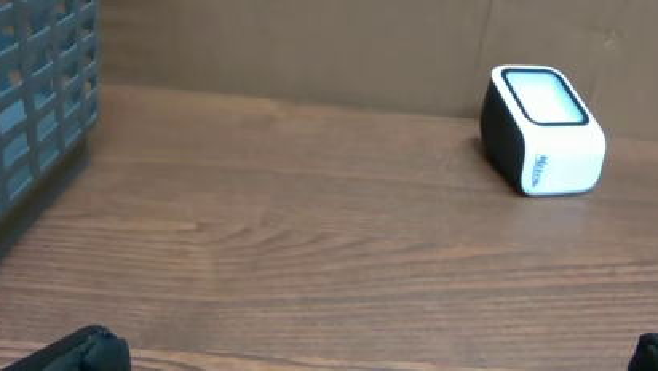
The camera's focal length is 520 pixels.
- Depth estimate for pixel [489, 8], please.
(1) 0.327 meters (2) 0.558 meters
- 2
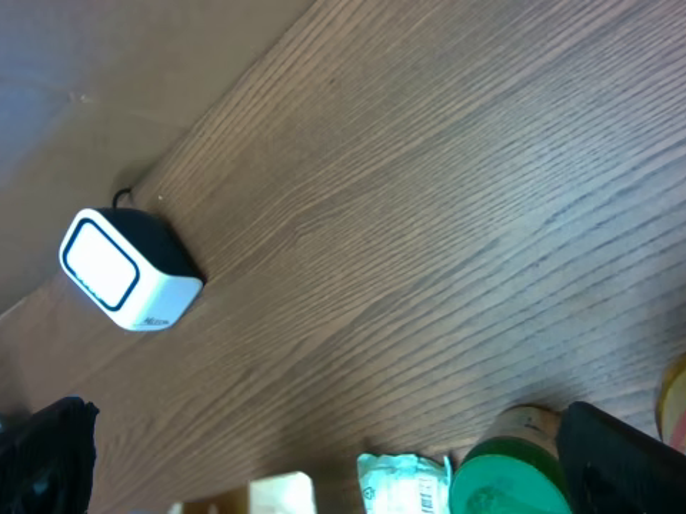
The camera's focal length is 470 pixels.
- Depth estimate for pixel [172, 196], please.
(1) 1.188 meters (2) 0.507 meters (3) 0.776 meters
- 2
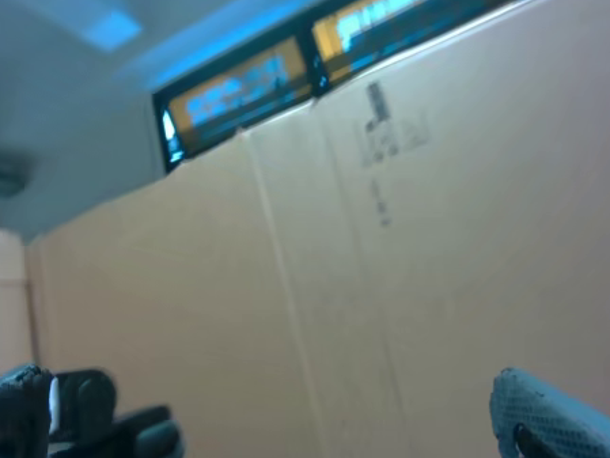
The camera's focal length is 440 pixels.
- Depth estimate for pixel [276, 295], please.
(1) 0.476 meters (2) 0.743 meters (3) 0.305 meters
- 2
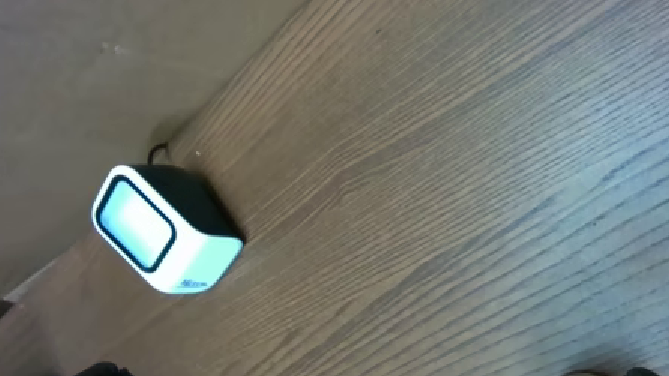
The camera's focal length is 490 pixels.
- Depth estimate for pixel [582, 36], please.
(1) 0.141 meters (2) 0.298 meters
- 2
